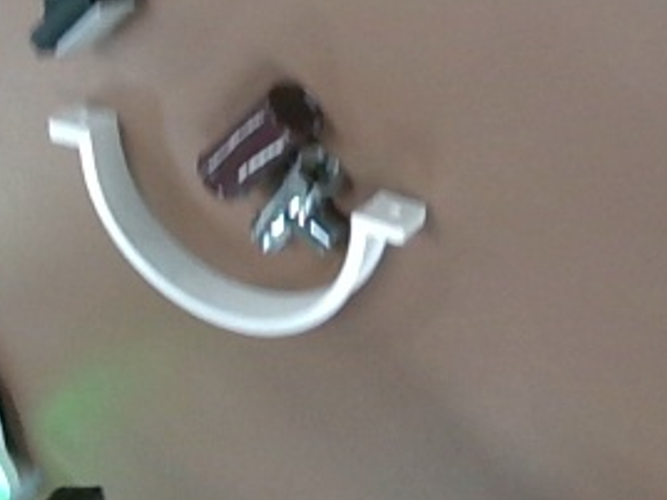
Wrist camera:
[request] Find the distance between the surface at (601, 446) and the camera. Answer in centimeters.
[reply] Approximately 46 centimeters.
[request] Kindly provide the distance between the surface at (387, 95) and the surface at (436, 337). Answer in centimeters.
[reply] I get 13 centimeters.
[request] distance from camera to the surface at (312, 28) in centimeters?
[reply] I'd estimate 42 centimeters.
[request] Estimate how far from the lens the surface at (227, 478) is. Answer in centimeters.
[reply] Around 61 centimeters.
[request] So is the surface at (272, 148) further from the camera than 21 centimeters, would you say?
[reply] yes
